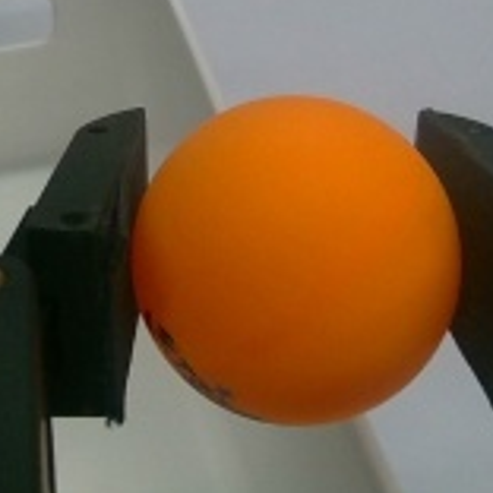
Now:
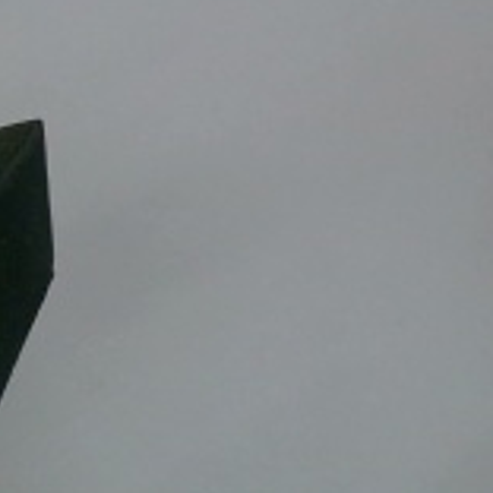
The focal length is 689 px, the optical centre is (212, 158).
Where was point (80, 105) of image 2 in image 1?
[411, 92]
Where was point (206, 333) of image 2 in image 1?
out of view
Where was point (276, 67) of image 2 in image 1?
out of view
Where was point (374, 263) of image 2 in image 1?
out of view
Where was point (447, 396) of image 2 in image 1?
out of view
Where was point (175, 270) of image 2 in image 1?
out of view
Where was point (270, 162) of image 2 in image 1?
out of view
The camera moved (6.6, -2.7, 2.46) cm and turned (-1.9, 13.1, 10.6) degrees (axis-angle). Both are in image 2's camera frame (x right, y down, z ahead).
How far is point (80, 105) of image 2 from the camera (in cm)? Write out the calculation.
Same point in image 1: (411, 92)
Lens distortion: small
With the camera's turn undone = (411, 92) rotated by (1.9, -13.1, -10.6) degrees = (233, 52)
Shift in x = 233 − 80 = 153 px
Pixels from centre = 233 − 212 = 21 px
Depth = (focal length × move right − pixels from centre × move ahead) / shift = (689 × 6.6 − 21 × 2.46) / 153 = (4547.4 − 51.66) / 153 = 4495.74 / 153 = 29.4 cm
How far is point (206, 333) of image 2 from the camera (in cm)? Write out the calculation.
Same point in image 1: out of view, so can't triangulate
Depth by eye ≈ 24.6 cm
